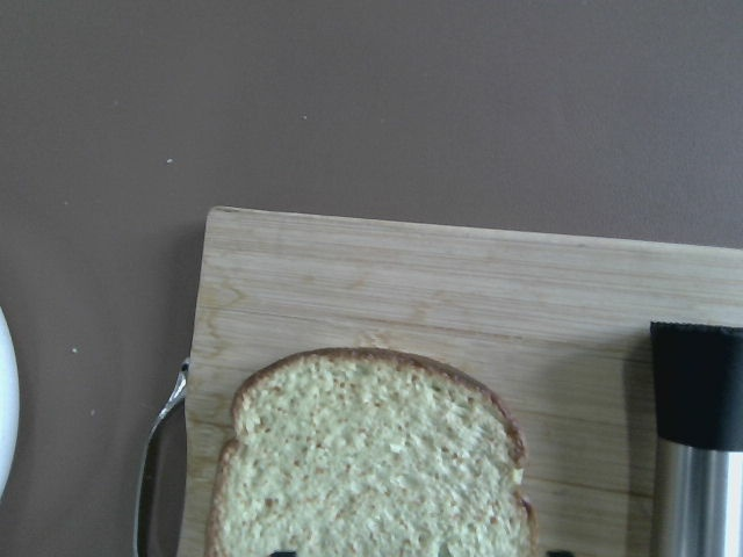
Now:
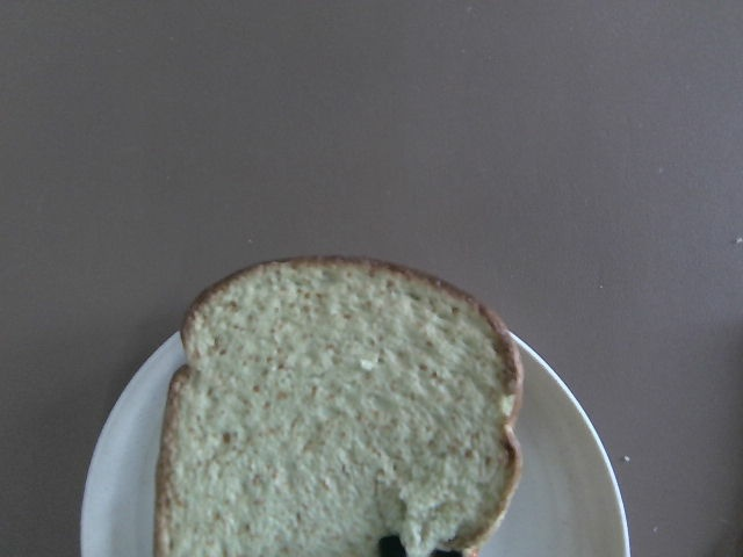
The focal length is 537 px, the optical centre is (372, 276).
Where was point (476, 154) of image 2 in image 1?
out of view
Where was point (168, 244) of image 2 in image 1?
out of view
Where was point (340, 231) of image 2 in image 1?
out of view
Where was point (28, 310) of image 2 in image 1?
out of view
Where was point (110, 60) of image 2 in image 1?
out of view
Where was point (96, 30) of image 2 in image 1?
out of view
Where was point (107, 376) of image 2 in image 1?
out of view
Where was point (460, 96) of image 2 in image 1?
out of view
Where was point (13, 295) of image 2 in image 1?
out of view
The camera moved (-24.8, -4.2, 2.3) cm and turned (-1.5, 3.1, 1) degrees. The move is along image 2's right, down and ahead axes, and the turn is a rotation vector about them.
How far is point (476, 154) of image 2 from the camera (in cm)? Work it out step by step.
In image 1: out of view, so can't triangulate
Depth ≈ 22.1 cm
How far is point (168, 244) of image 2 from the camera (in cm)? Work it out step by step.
In image 1: out of view, so can't triangulate
Depth ≈ 23.5 cm
